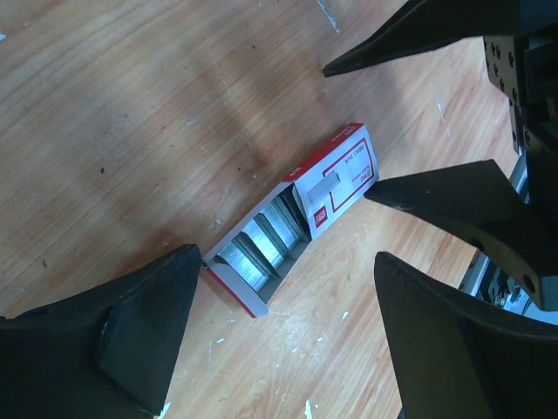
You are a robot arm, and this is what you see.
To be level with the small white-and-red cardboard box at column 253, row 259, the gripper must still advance 0.3 in.
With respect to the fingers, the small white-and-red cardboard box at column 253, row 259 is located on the left.
